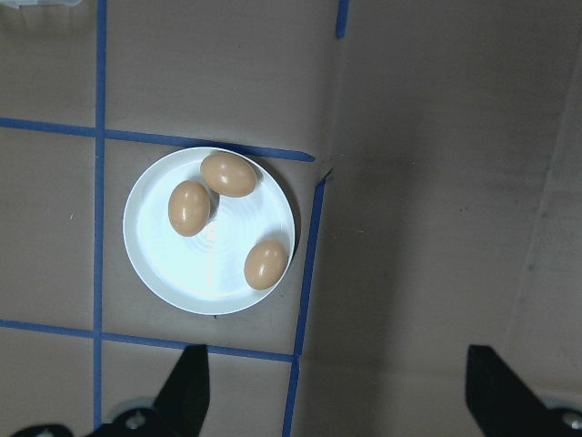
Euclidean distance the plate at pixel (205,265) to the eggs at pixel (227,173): 118 millimetres
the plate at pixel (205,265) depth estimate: 471 millimetres
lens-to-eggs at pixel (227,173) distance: 412 millimetres
